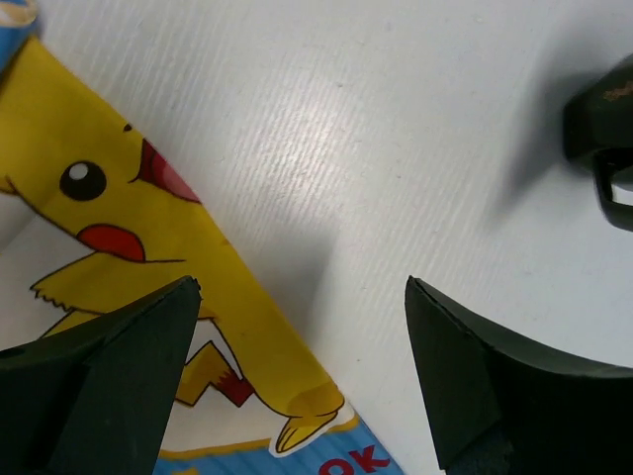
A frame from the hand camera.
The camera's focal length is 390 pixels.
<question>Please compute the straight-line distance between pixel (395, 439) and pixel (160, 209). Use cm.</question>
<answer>About 19.7 cm, straight-line.</answer>
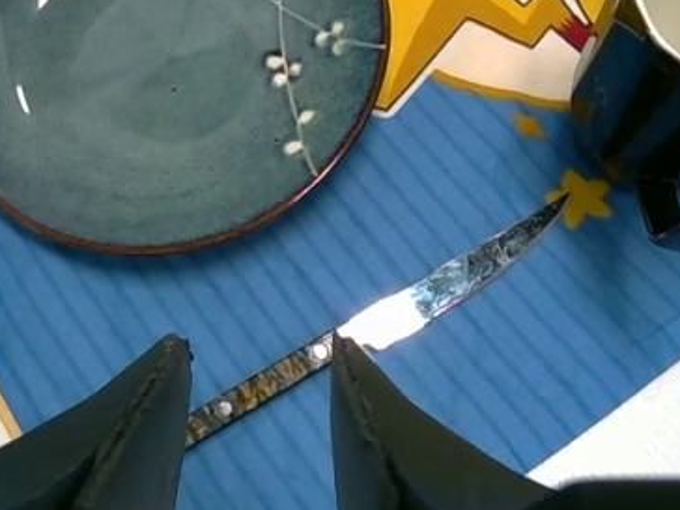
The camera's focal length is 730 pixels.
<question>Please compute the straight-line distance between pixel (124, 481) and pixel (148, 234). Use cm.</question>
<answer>About 24.0 cm, straight-line.</answer>
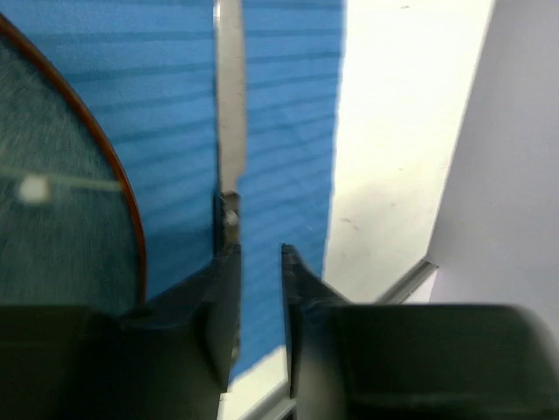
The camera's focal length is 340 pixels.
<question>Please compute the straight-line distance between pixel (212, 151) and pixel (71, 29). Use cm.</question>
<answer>About 7.2 cm, straight-line.</answer>
